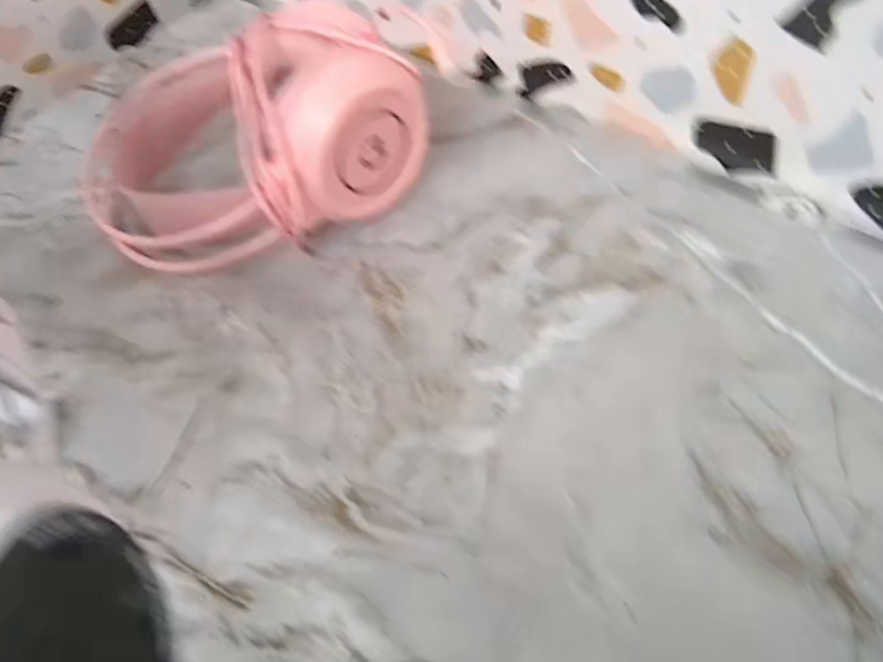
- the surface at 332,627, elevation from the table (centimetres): 0.0
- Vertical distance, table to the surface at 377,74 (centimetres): 9.3
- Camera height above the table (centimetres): 35.6
